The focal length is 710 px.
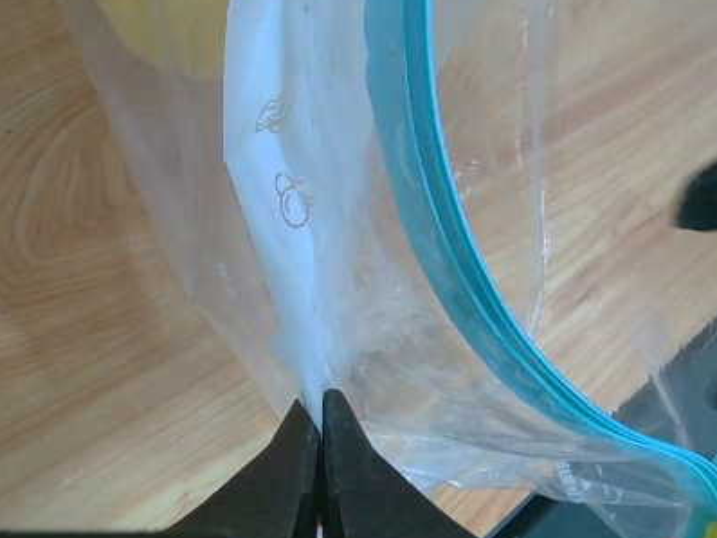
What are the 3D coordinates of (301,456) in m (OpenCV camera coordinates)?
(-0.008, 0.028, 0.103)

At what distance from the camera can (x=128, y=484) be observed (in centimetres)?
17.5

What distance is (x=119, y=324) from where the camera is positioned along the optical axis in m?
0.170

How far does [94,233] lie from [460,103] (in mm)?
123

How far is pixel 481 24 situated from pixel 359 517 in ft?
0.608

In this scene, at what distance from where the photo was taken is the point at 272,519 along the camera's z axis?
79 millimetres

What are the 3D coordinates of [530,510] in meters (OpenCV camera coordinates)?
(0.067, 0.094, 0.272)

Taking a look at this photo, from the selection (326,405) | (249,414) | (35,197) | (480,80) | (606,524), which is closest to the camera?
(326,405)

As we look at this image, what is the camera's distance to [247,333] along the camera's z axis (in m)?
0.188

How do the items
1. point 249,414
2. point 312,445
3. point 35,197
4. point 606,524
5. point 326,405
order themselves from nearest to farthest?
point 312,445
point 326,405
point 35,197
point 249,414
point 606,524

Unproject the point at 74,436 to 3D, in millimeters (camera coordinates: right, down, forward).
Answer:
(-69, 41, 166)

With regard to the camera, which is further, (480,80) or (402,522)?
(480,80)

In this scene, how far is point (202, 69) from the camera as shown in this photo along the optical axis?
0.548ft

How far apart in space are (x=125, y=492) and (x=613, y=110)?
22.1cm

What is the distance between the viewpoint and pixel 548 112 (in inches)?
10.01

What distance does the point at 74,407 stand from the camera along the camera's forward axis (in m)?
0.165

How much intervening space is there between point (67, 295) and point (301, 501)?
0.329 ft

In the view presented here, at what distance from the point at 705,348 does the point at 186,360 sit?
25.6cm

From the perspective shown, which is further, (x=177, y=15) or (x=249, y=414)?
(x=249, y=414)

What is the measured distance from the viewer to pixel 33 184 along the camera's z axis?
155 mm

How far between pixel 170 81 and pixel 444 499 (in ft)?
0.540

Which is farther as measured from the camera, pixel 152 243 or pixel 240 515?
pixel 152 243

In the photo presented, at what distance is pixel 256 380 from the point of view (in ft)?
0.634
